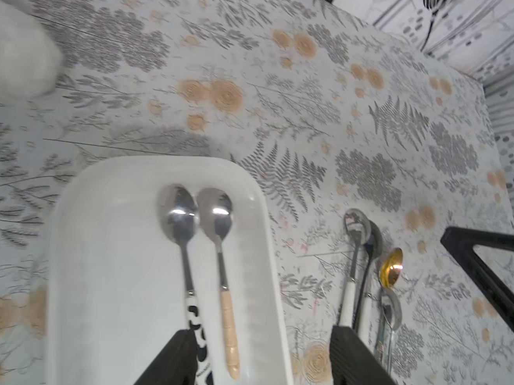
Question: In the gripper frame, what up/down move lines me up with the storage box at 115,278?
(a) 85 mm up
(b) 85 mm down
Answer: b

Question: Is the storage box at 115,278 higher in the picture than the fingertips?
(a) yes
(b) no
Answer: a

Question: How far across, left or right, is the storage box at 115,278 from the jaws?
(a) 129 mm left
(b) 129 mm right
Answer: a

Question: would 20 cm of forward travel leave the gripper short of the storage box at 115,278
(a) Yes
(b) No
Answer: b

